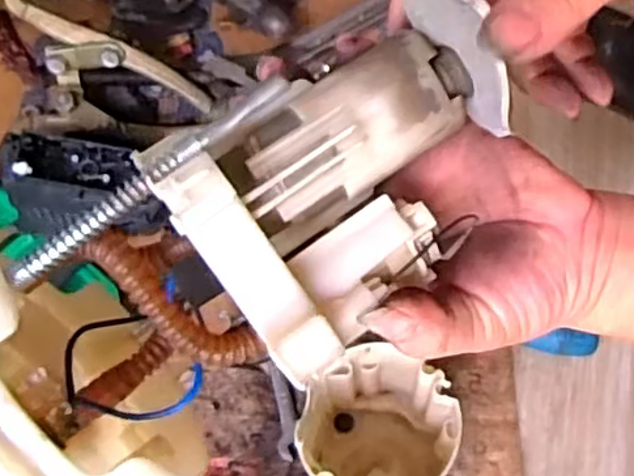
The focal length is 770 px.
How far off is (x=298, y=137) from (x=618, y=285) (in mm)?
137

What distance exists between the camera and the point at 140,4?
75.9cm

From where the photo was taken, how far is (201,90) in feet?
2.218

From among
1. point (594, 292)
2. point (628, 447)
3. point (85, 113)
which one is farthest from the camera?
point (85, 113)

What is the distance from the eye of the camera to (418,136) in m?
0.266

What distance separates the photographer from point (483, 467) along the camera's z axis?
56.5cm

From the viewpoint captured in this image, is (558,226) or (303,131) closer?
(303,131)

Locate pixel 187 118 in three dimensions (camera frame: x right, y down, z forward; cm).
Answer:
(-11.5, -10.8, 70.9)

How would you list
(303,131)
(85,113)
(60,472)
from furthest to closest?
(85,113) → (303,131) → (60,472)

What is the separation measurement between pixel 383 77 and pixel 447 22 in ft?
0.095

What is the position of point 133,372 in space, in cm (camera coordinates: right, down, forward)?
(-6.2, 4.6, 27.3)

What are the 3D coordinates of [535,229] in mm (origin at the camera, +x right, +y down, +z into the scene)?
(85, -3, 292)

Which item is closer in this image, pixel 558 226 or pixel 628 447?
pixel 558 226

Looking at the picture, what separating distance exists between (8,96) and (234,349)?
572 millimetres

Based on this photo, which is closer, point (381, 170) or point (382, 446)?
point (381, 170)

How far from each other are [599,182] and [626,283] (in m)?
0.395

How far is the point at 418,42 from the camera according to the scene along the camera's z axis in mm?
267

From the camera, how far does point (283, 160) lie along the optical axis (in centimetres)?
25.9

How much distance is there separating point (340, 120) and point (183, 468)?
0.133 meters

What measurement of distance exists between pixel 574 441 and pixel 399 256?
1.263 ft

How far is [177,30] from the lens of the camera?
0.758 meters

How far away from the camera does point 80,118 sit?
69.6 centimetres

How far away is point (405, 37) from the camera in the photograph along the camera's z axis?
0.269 meters
